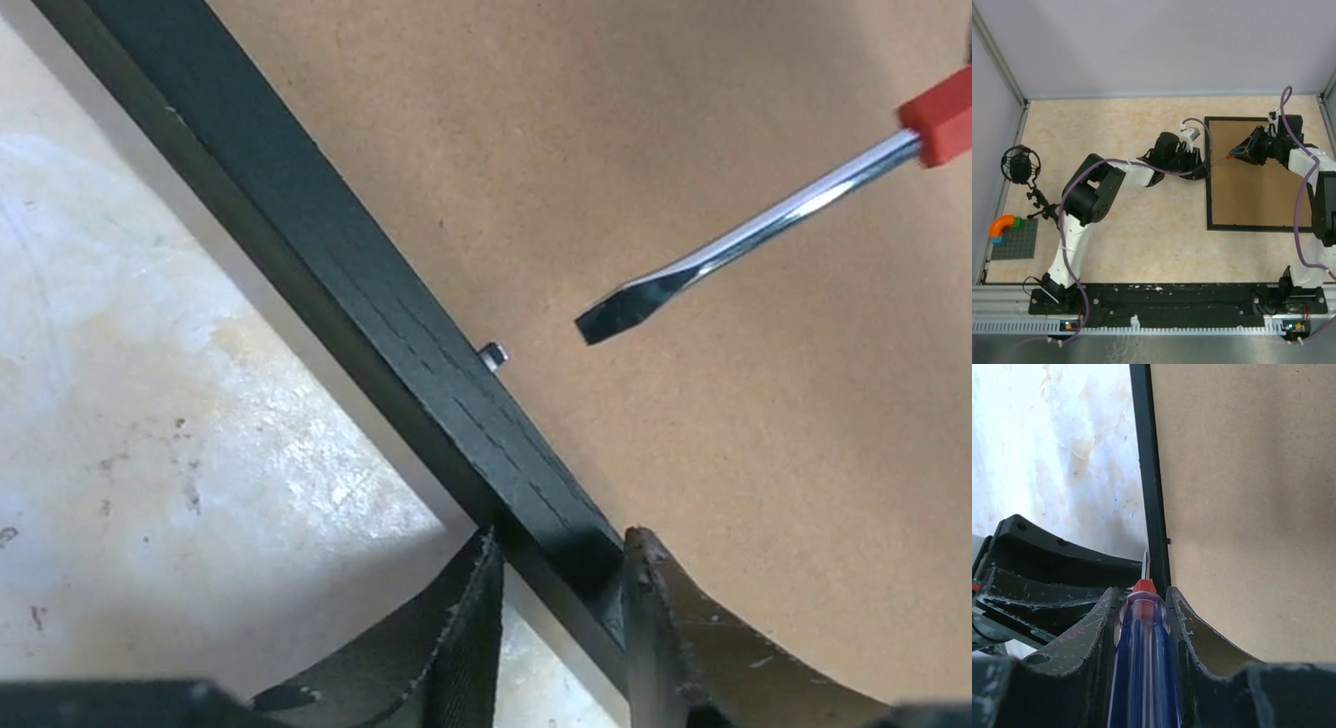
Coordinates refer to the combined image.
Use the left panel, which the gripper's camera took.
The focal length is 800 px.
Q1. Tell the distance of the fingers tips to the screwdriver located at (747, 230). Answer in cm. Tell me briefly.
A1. The screwdriver located at (747, 230) lies roughly 6.5 cm from the fingertips.

